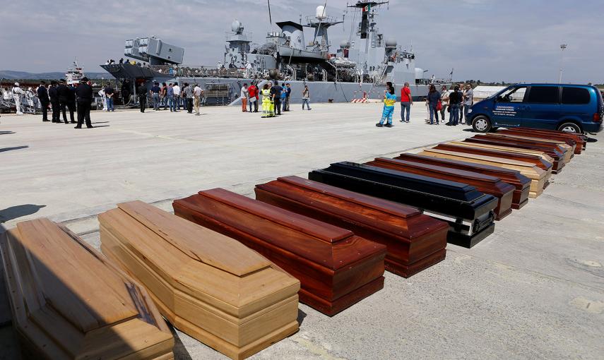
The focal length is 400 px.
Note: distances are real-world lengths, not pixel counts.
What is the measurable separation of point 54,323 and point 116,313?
268 mm

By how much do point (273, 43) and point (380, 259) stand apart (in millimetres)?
34934

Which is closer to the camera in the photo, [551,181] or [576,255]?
[576,255]

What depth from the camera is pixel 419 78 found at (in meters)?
48.1

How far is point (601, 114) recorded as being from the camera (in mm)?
12070

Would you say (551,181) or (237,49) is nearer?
(551,181)

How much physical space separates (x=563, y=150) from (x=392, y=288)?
738cm

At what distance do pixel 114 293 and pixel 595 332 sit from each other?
3.08 metres

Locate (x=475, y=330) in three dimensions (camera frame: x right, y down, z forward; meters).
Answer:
(1.16, 1.01, 2.66)

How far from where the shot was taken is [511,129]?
11016 millimetres

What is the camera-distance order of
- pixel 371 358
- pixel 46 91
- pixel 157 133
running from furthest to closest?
pixel 46 91 > pixel 157 133 > pixel 371 358

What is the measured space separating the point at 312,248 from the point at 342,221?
2.78 feet

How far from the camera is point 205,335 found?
2369 millimetres

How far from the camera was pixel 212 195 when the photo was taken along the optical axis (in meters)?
3.89

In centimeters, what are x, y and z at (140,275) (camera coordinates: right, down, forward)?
(-111, 66, 275)

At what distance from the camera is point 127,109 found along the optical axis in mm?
23641

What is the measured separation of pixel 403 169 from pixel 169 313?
13.1ft

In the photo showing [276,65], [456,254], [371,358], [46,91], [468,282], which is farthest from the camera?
[276,65]

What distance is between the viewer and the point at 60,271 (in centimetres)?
229

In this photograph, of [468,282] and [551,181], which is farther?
[551,181]

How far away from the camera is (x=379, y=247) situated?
2.99 m

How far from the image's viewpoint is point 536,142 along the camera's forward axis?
8.60 m

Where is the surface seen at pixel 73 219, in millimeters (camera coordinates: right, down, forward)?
(-2535, 443, 4434)
